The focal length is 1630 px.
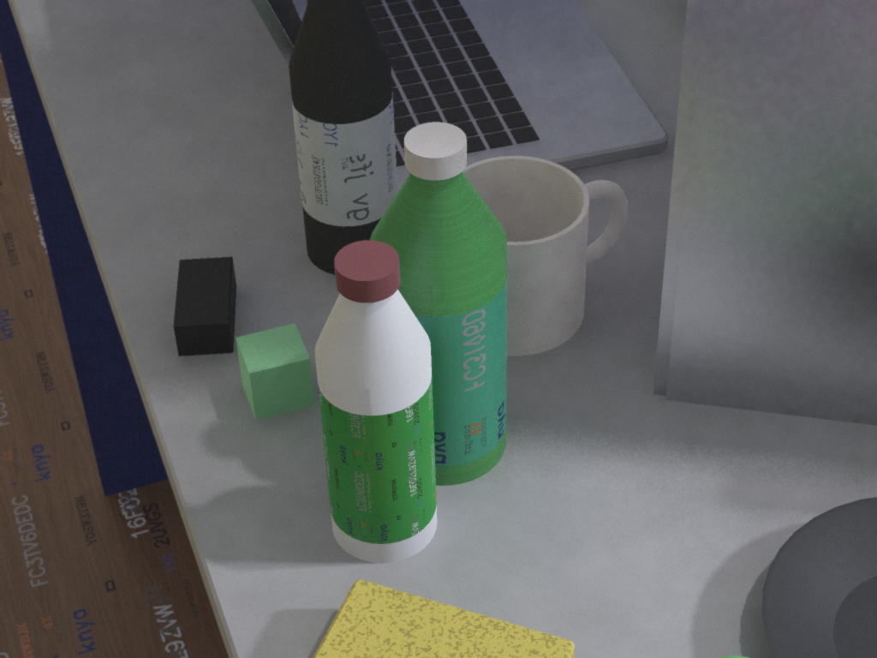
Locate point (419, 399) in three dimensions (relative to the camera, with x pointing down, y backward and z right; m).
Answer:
(0.034, -0.783, -0.009)

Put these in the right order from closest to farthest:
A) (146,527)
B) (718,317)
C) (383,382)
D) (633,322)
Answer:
(383,382) < (718,317) < (633,322) < (146,527)

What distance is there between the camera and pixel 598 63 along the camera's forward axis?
1179 millimetres

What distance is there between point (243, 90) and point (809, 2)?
1.762 feet

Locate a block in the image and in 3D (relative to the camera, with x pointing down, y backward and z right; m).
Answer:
(275,371), at (0.024, -0.909, -0.091)

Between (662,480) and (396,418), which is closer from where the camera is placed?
(396,418)

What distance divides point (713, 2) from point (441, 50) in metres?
0.46

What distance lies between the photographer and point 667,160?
1.11 metres

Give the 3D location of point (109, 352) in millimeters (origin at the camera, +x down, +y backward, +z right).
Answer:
(26, -1797, -364)

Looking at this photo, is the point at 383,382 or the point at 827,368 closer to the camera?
the point at 383,382

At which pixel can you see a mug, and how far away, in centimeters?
[548, 261], 92.1 centimeters

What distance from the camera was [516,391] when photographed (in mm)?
941

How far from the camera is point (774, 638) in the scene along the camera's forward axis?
2.555ft

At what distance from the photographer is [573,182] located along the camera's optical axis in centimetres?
95.6

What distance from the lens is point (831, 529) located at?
833 mm

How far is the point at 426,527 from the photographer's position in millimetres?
845

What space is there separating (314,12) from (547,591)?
1.144ft

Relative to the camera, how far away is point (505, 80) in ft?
3.83

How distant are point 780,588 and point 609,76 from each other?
47.8cm
